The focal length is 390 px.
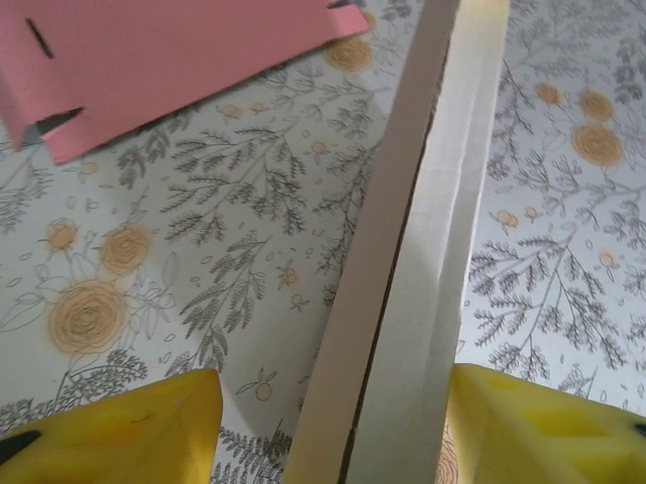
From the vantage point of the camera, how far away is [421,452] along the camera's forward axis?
85 mm

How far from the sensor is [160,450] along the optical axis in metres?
0.065

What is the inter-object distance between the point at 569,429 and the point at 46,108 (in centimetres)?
30.2

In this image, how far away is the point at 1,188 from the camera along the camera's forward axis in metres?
0.239

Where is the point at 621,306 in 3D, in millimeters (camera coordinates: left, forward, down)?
(-181, 239, 39)

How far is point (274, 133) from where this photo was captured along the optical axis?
0.273m

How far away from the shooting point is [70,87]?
25.2cm

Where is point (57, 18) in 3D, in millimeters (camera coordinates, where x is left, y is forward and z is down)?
(186, 269, -155)

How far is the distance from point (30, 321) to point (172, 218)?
91 mm

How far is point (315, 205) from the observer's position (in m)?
0.252

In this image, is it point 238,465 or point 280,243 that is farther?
point 280,243

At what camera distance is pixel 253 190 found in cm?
25.3

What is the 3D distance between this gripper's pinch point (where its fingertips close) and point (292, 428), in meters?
0.120

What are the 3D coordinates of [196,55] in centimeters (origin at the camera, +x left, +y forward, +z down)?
(9.2, 27.7, -13.2)

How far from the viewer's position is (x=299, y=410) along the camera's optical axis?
0.201m

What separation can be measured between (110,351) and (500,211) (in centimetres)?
24.9

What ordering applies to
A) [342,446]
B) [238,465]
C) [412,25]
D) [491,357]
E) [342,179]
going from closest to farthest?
[342,446]
[238,465]
[491,357]
[342,179]
[412,25]

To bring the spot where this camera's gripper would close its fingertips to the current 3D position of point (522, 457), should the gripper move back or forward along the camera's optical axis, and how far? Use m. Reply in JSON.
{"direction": "back", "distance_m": 0.035}

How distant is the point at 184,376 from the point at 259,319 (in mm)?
133

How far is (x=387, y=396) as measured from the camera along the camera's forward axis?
0.087 meters

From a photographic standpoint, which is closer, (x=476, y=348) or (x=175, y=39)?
(x=476, y=348)

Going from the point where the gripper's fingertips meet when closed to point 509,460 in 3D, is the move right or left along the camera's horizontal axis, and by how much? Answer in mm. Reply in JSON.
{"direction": "right", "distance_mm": 28}

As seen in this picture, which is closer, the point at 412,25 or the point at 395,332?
the point at 395,332

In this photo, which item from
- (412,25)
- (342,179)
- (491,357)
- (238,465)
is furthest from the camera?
(412,25)

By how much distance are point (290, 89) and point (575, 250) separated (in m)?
0.227

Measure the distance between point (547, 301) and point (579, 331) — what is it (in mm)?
24

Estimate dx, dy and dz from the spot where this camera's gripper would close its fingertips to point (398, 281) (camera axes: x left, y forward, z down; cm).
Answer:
(-1.6, 0.2, -2.5)
